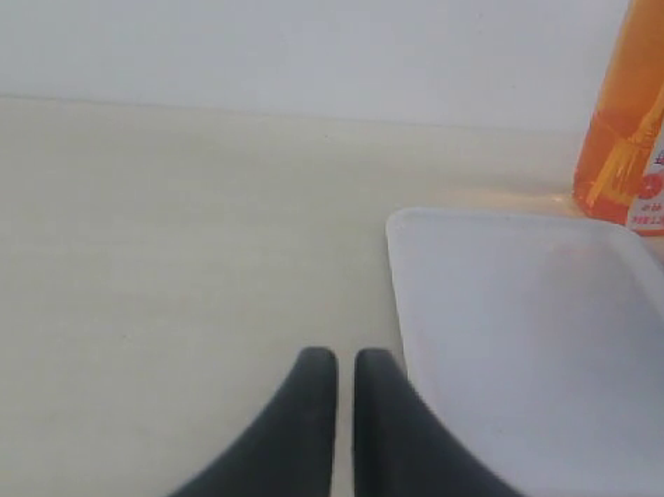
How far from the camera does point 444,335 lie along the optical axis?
0.402m

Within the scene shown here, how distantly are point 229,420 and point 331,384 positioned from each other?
0.820 feet

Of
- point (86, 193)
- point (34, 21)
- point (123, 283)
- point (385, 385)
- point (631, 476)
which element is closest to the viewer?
point (385, 385)

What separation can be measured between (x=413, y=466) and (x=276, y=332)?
1.064 ft

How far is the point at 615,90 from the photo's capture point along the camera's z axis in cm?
48.3

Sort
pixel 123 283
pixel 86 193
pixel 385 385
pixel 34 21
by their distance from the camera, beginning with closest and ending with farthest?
1. pixel 385 385
2. pixel 123 283
3. pixel 86 193
4. pixel 34 21

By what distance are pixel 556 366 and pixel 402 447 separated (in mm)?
333

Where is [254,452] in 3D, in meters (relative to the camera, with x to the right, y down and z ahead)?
(-0.009, 0.023, 0.080)

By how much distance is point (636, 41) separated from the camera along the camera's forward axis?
456 mm

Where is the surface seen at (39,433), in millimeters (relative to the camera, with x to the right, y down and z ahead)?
(-134, 85, 326)

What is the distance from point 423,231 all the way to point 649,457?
0.217 m

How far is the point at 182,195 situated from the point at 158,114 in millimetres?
156

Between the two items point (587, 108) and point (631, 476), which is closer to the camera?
point (631, 476)

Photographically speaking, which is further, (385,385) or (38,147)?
(38,147)

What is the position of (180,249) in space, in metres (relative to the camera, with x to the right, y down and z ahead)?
(-0.100, 0.001, 0.458)

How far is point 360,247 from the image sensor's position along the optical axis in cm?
47.8

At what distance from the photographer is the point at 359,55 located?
632 millimetres

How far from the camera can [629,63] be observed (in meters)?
0.466

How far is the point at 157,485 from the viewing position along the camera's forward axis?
307 millimetres

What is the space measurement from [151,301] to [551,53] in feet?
1.446

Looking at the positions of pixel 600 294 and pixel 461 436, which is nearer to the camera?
pixel 461 436

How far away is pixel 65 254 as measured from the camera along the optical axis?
0.446 meters

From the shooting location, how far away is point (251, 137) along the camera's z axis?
61.6 centimetres
